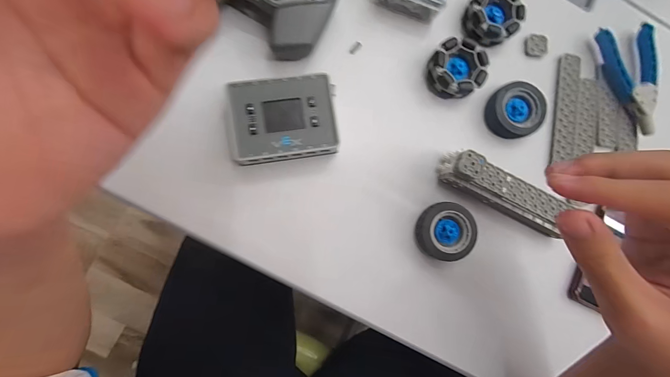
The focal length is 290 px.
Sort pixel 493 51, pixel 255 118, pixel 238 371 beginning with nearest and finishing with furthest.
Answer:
pixel 255 118
pixel 493 51
pixel 238 371

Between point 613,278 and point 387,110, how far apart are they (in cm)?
23.2

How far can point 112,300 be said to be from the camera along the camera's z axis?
83.1cm

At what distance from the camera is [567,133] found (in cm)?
34.0

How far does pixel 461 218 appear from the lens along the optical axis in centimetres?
30.9

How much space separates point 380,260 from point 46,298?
264 millimetres

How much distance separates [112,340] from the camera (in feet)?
2.71

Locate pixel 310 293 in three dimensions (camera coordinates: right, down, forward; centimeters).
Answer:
(-2.5, 10.7, 29.9)

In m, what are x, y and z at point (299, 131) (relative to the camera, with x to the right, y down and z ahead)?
(-0.034, -0.055, 0.281)

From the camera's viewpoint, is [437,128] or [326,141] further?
[437,128]

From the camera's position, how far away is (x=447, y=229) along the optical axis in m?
0.31

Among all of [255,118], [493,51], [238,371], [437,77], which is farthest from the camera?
[238,371]

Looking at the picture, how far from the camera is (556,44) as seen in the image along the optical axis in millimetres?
346

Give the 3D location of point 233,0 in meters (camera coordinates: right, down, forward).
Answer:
(-0.104, -0.194, 0.303)

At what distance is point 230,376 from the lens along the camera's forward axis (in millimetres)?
484

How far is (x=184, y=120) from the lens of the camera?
0.28 m

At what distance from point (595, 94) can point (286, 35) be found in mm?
363

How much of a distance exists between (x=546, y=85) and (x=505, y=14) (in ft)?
0.31

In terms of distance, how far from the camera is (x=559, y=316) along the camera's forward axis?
32.1 centimetres

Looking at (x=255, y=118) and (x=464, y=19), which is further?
(x=464, y=19)

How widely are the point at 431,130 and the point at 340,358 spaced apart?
433 mm

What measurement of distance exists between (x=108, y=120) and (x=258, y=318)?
1.648ft
